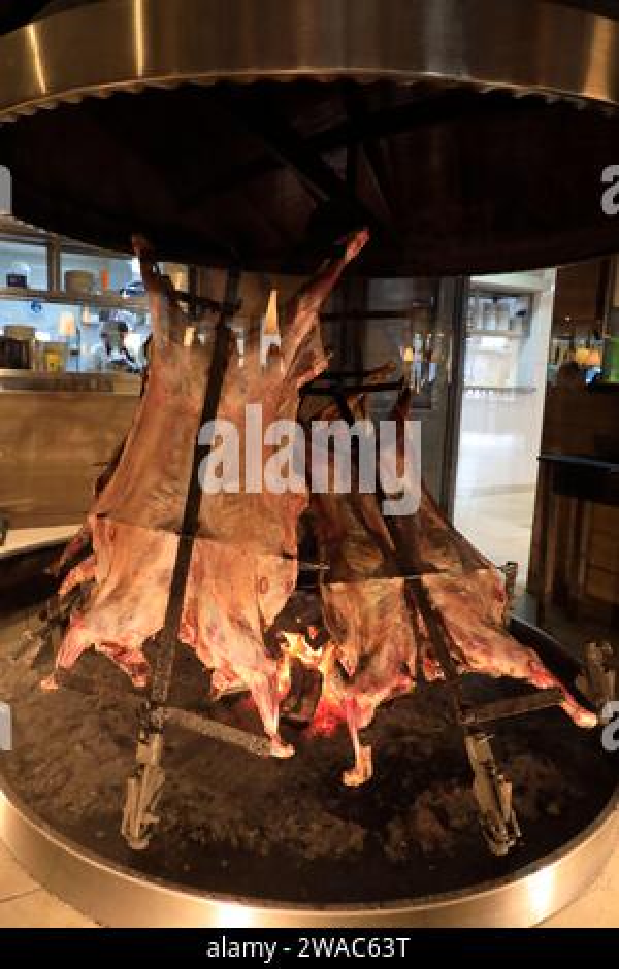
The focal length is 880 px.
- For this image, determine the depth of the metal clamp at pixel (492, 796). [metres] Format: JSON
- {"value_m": 1.77}
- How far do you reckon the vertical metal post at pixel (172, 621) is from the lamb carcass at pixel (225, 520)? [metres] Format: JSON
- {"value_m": 0.24}
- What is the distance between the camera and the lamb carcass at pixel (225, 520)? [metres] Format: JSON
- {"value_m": 1.86}
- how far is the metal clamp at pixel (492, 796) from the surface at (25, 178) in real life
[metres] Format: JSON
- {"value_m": 1.68}
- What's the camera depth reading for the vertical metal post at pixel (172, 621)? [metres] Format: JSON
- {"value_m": 1.81}
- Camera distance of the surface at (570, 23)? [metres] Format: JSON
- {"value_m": 1.34}
